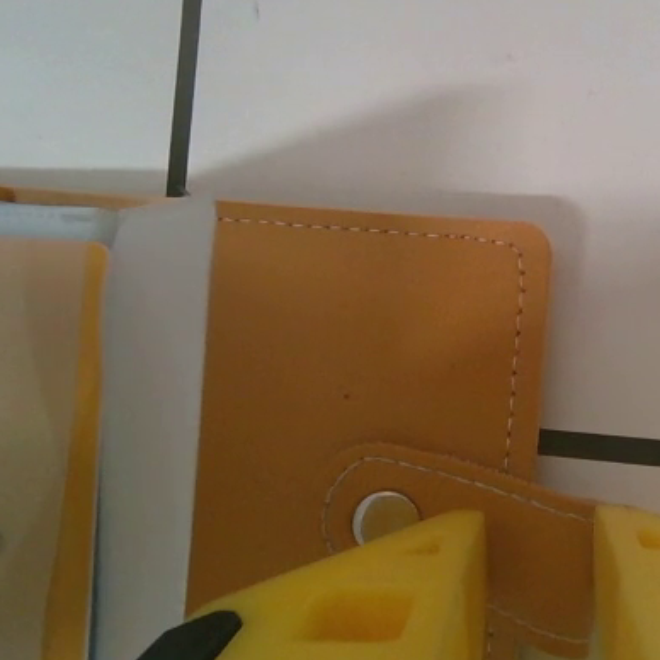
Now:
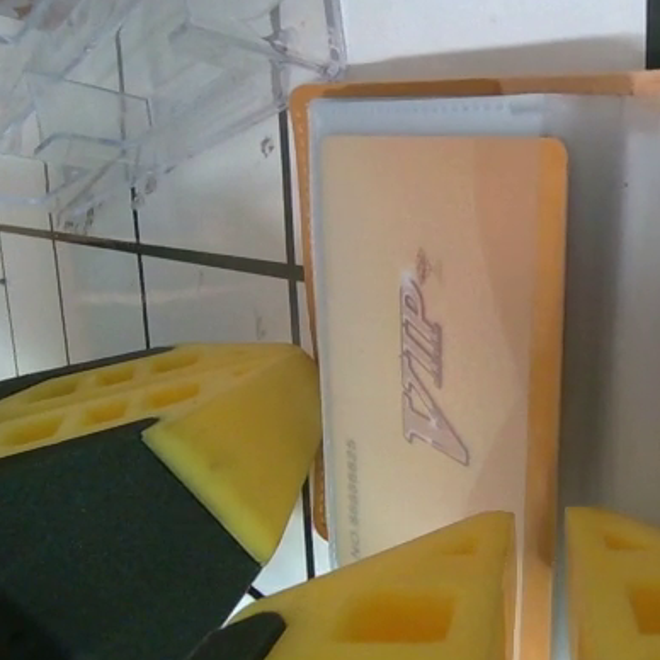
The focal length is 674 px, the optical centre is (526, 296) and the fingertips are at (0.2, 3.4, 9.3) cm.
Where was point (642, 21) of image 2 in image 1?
[165, 156]
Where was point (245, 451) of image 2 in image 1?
out of view
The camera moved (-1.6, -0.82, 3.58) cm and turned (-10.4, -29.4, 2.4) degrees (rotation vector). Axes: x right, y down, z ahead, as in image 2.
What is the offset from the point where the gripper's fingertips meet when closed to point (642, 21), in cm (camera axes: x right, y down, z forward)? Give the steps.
Match in image 1: (165, 156)
Lens distortion: small
With the camera's turn undone = (165, 156) rotated by (10.4, 29.4, -2.4) degrees = (526, 54)
Disparity in x = 526 − 642 = -116 px
Pixels from centre = 526 − 526 = 0 px
Depth = (focal length × move right − pixels from centre × move ahead) ÷ disparity = (674 × (-1.6) − 0 × 3.58) ÷ (-116) = (-1078.4 − 0) ÷ (-116) = -1078.4 ÷ (-116) = 9.3 cm
Right of the camera = (x − centre x) × depth ÷ focal length = (642 − 526) × 9.3 ÷ 674 = 1.6 cm
Down from the camera = (y − centre y) × depth ÷ focal length = (21 − 296) × 9.3 ÷ 674 = -3.8 cm
From the fingertips = (right, down, depth) − fingertips = (1.6, -3.8, 9.3) − (0.2, 3.4, 9.3) = (1.4, -7.2, 0.0) cm
Between the fingers? no
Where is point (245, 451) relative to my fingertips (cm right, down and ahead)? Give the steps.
Match in image 1: out of view, so can't triangulate
Depth ≈ 12.7 cm
Right of the camera = (x − centre x) × depth ÷ focal length = (245 − 526) × 12.7 ÷ 674 = -5.3 cm
Down from the camera = (y − centre y) × depth ÷ focal length = (451 − 296) × 12.7 ÷ 674 = 2.9 cm
From the fingertips = (right, down, depth) − fingertips = (-5.3, 2.9, 12.7) − (0.2, 3.4, 9.3) = (-5.5, -0.5, 3.4) cm
Between the fingers? no
